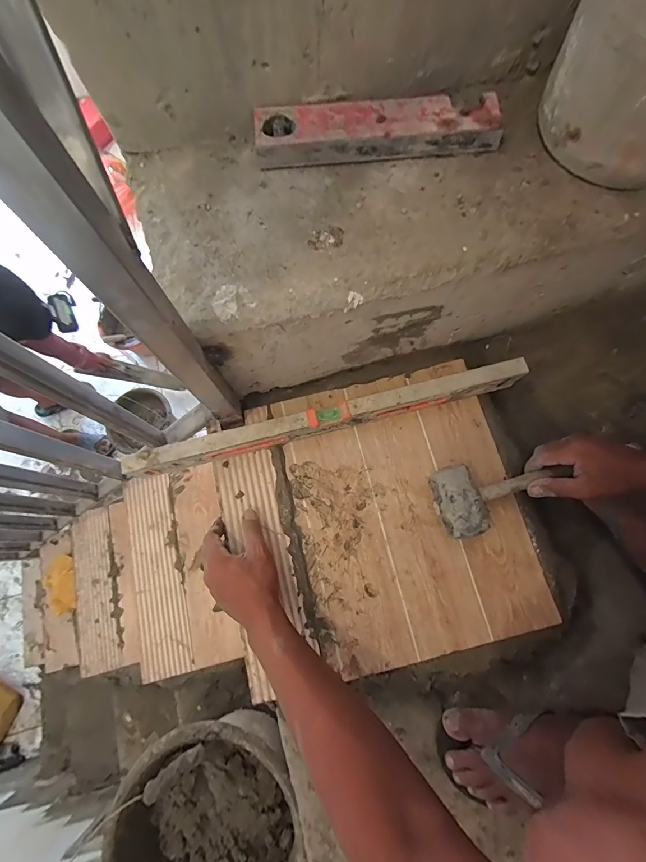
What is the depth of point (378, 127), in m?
0.405
